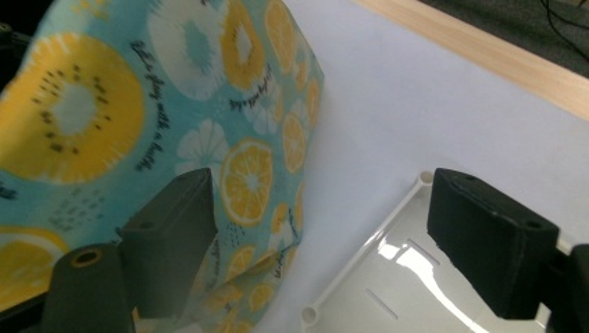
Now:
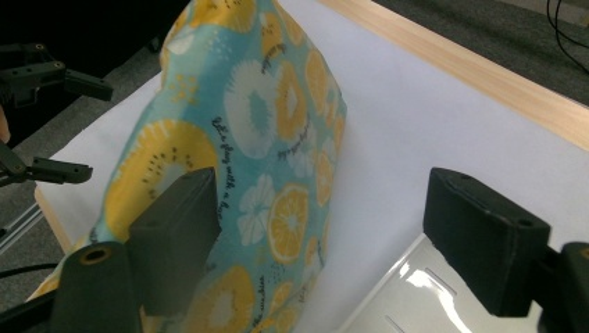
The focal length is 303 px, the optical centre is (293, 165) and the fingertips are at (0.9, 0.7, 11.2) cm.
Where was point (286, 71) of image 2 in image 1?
[235, 8]
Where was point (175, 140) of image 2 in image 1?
[78, 57]
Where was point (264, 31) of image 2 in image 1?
out of view
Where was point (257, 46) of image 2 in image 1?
out of view
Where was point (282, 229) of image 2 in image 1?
[240, 188]
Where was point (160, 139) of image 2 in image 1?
[58, 55]
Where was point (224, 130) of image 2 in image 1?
[149, 58]
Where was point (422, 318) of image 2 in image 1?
[405, 290]
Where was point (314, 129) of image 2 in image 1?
[277, 84]
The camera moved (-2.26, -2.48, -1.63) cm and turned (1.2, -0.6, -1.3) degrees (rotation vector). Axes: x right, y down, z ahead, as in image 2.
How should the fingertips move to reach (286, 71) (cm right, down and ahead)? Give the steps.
In image 1: (235, 8)
Lens distortion: small
Corrected for the turn = (235, 8) rotated by (-1.2, 0.6, 1.3) degrees = (242, 15)
Shift in y = 15 - 71 = -56 px
Pixels from centre = 15 - 165 = -150 px
Depth = (focal length * move down - pixels from centre * move ahead) / shift = (303 * (-2.48) - (-150) * (-1.63)) / (-56) = (-751.44 - 244.5) / (-56) = -995.94 / (-56) = 17.8 cm
Right of the camera = (x - centre x) * depth / focal length = (286 - 293) * 17.8 / 303 = -0.4 cm
Down from the camera = (y - centre y) * depth / focal length = (71 - 165) * 17.8 / 303 = -5.5 cm
Offset = (right, down, depth) - fingertips = (-0.4, -5.5, 17.8) - (0.9, 0.7, 11.2) = (-1.3, -6.2, 6.6) cm
If I closed now, would that point be between the fingertips? no
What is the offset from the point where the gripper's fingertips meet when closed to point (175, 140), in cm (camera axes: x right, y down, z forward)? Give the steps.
In image 1: (78, 57)
Lens distortion: small
Corrected for the turn = (78, 57) rotated by (-1.2, 0.6, 1.3) degrees = (87, 60)
Shift in x = 87 - 175 = -88 px
Pixels from centre = 87 - 293 = -206 px
Depth = (focal length * move right - pixels from centre * move ahead) / shift = (303 * (-2.26) - (-206) * (-1.63)) / (-88) = (-684.78 - 335.78) / (-88) = -1020.56 / (-88) = 11.6 cm
Right of the camera = (x - centre x) * depth / focal length = (175 - 293) * 11.6 / 303 = -4.5 cm
Down from the camera = (y - centre y) * depth / focal length = (140 - 165) * 11.6 / 303 = -1.0 cm
Offset = (right, down, depth) - fingertips = (-4.5, -1.0, 11.6) - (0.9, 0.7, 11.2) = (-5.4, -1.7, 0.4) cm
If I closed now, would that point be between the fingertips? no
